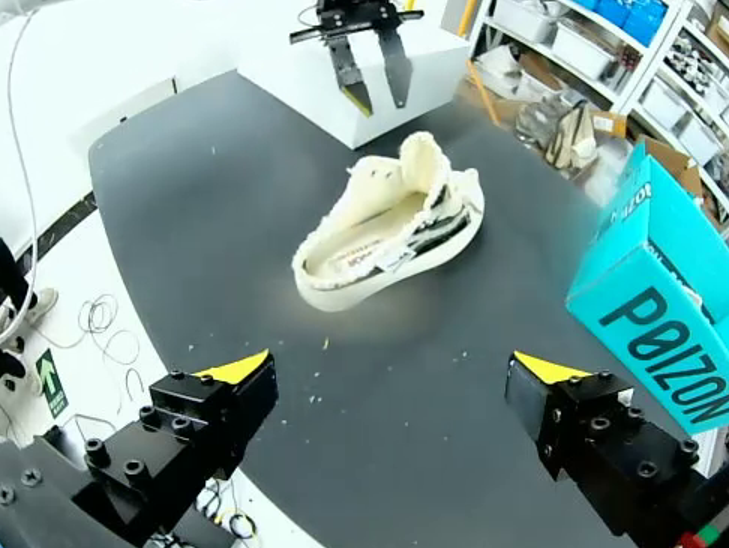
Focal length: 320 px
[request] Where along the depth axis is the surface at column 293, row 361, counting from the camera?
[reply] about 12.0 inches
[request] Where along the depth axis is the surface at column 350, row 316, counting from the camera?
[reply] about 13.2 inches
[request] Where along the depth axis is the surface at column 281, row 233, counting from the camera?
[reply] about 14.7 inches
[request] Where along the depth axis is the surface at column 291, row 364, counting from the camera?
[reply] about 11.9 inches
